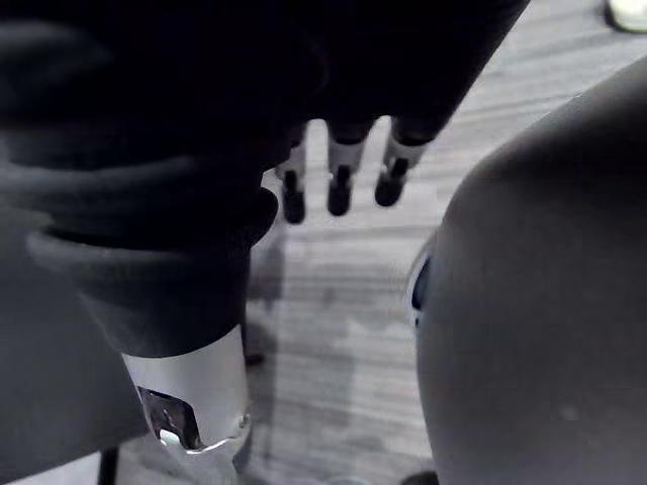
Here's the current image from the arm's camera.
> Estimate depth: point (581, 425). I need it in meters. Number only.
0.124
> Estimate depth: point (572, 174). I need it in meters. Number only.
0.146
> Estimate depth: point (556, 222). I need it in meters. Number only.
0.147
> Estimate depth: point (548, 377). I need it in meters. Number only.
0.139
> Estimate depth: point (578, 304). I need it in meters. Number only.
0.131
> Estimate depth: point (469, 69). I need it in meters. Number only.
0.064
